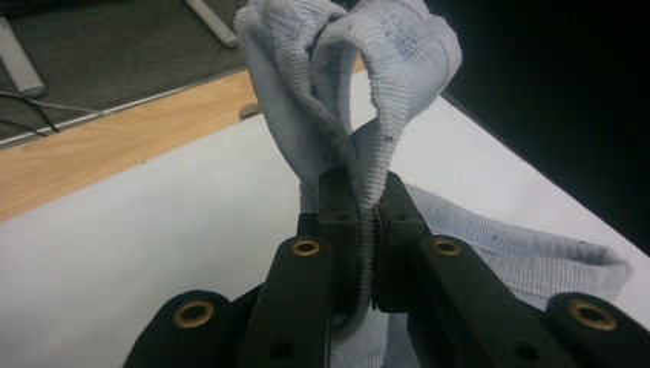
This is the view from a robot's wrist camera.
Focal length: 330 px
Find the distance between the spot at pixel (62, 198) and the camera.
A) 160 millimeters
B) 292 millimeters
B
Find the distance between the spot at pixel (253, 273) and the camera.
A) 191 millimeters
B) 290 millimeters
C) 441 millimeters
D) 125 millimeters
B
Find the distance between the spot at pixel (400, 163) and the camera.
A) 2364 millimeters
B) 406 millimeters
C) 731 millimeters
D) 1314 millimeters
B
Find the distance between the spot at pixel (106, 206) and the camera.
A) 196 millimeters
B) 296 millimeters
C) 448 millimeters
D) 129 millimeters
B
Find the distance between the spot at pixel (635, 216) and the camera.
A) 446 millimeters
B) 239 millimeters
C) 128 millimeters
D) 69 millimeters
A
